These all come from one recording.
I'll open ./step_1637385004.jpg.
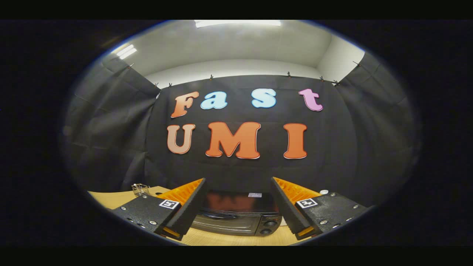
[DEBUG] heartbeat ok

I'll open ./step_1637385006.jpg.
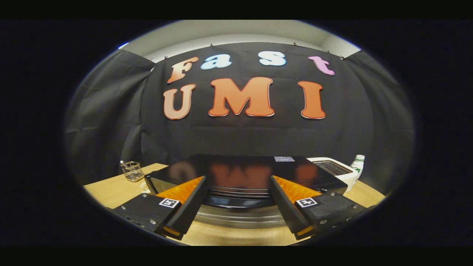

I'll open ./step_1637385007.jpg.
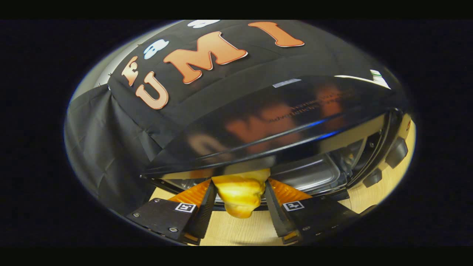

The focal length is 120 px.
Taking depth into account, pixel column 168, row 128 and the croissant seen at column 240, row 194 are 1.042 meters apart.
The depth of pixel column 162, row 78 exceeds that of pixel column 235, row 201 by 0.496 meters.
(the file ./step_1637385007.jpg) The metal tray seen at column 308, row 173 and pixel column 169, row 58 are 0.919 meters apart.
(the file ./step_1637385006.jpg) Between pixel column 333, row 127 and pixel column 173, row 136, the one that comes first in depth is pixel column 333, row 127.
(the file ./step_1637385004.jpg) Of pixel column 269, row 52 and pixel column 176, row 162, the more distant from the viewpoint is pixel column 269, row 52.
